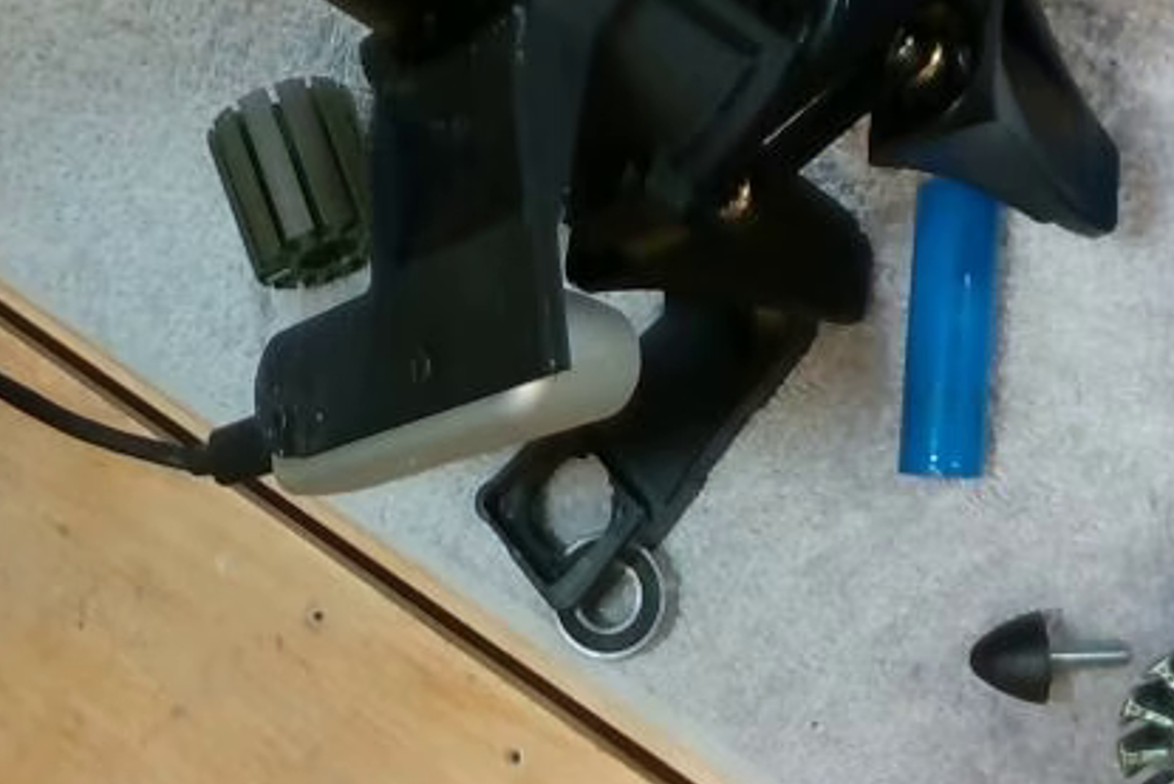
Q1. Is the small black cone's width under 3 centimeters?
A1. yes

